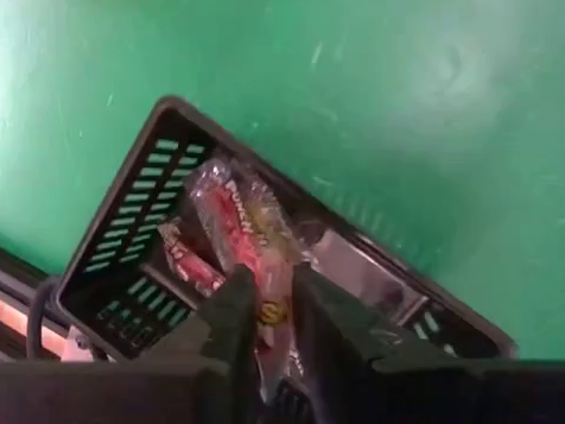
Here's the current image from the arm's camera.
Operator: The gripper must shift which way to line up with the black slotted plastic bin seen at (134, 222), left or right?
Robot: left
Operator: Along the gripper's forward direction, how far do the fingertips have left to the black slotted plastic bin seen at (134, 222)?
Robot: 0.064 m
